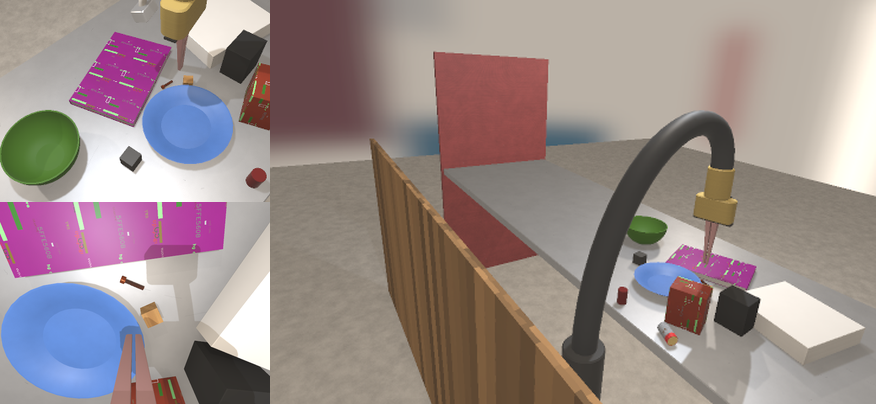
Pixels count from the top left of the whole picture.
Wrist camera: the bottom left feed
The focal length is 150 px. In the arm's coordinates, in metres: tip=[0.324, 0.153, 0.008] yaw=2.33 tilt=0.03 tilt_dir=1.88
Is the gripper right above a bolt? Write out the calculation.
Bolt: at (131, 282)
Going straight down, the gripper lands at: (132, 303)
Error right in the picture ≈ -0.001 m
Error up in the picture ≈ 0.030 m
Picture right, in the arm's axes = (cos(yaw), sin(yaw)) = (cos(2.33), sin(2.33)) = (-0.688, 0.725)
Picture up, in the arm's axes = (-sin(yaw), cos(yaw)) = (-0.725, -0.688)
Move = error right × picture right + error up × picture up = -0.001 × (-0.688, 0.725) + 0.030 × (-0.725, -0.688) = (-0.021, -0.021) m
New position = tip + move = (0.324, 0.153) + (-0.021, -0.021) = (0.303, 0.132) m
Length of the move = √((-0.021)² + (-0.021)²) = 0.030 m
Lined up (within 0.02 m)? 0.030 ≥ 0.02, so no
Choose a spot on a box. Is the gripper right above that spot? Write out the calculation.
Box: at (225, 377)
Going straight down, the gripper lands at: (132, 303)
Error right in the picture ≈ 0.101 m
Error up in the picture ≈ -0.062 m
Picture right, in the arm's axes = (cos(yaw), sin(yaw)) = (cos(2.33), sin(2.33)) = (-0.688, 0.725)
Picture up, in the arm's axes = (-sin(yaw), cos(yaw)) = (-0.725, -0.688)
Move = error right × picture right + error up × picture up = 0.101 × (-0.688, 0.725) + (-0.062) × (-0.725, -0.688) = (-0.025, 0.116) m
New position = tip + move = (0.324, 0.153) + (-0.025, 0.116) = (0.299, 0.269) m
Length of the move = √((-0.025)² + 0.116²) = 0.119 m
Lined up (within 0.02 m)? 0.119 ≥ 0.02, so no
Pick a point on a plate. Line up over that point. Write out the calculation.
Plate: at (68, 339)
Going straight down, the gripper lands at: (132, 303)
Error right in the picture ≈ -0.091 m
Error up in the picture ≈ -0.053 m
Picture right, in the arm's axes = (cos(yaw), sin(yaw)) = (cos(2.33), sin(2.33)) = (-0.688, 0.725)
Picture up, in the arm's axes = (-sin(yaw), cos(yaw)) = (-0.725, -0.688)
Move = error right × picture right + error up × picture up = -0.091 × (-0.688, 0.725) + (-0.053) × (-0.725, -0.688) = (0.101, -0.030) m
New position = tip + move = (0.324, 0.153) + (0.101, -0.030) = (0.425, 0.123) m
Length of the move = √(0.101² + (-0.030)²) = 0.105 m
Already lined up (within 0.02 m)? 0.105 ≥ 0.02, so no
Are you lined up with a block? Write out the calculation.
Block: at (151, 315)
Going straight down, the gripper lands at: (132, 303)
Error right in the picture ≈ 0.024 m
Error up in the picture ≈ -0.007 m
Picture right, in the arm's axes = (cos(yaw), sin(yaw)) = (cos(2.33), sin(2.33)) = (-0.688, 0.725)
Picture up, in the arm's axes = (-sin(yaw), cos(yaw)) = (-0.725, -0.688)
Move = error right × picture right + error up × picture up = 0.024 × (-0.688, 0.725) + (-0.007) × (-0.725, -0.688) = (-0.011, 0.022) m
New position = tip + move = (0.324, 0.153) + (-0.011, 0.022) = (0.313, 0.175) m
Length of the move = √((-0.011)² + 0.022²) = 0.025 m
Lined up (within 0.02 m)? 0.025 ≥ 0.02, so no
